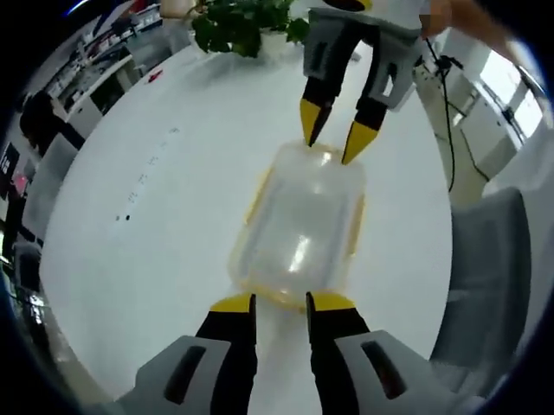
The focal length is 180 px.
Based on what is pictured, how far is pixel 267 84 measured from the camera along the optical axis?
0.385m

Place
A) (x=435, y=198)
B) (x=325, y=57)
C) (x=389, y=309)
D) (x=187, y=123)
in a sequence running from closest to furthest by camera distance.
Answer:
(x=325, y=57), (x=389, y=309), (x=435, y=198), (x=187, y=123)

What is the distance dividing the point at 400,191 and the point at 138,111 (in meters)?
0.726

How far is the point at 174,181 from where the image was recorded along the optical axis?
27.7 cm

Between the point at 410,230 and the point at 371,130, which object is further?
the point at 410,230

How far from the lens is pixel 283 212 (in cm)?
25.5

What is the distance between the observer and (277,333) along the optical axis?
0.192 m

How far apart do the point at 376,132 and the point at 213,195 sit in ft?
0.761

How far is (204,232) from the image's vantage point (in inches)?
9.61

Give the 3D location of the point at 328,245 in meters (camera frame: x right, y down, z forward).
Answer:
(0.062, 0.050, 0.236)

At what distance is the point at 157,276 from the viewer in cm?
21.6

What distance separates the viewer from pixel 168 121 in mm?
345

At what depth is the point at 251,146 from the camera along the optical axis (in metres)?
0.301

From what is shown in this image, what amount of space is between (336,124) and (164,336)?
1.564ft

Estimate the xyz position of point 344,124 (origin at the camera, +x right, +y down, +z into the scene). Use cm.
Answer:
(12.5, -16.8, 32.4)

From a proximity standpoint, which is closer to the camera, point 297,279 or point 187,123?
point 297,279

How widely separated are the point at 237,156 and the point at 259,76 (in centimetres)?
29.5

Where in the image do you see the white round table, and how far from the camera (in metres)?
(156, 216), 0.253 metres
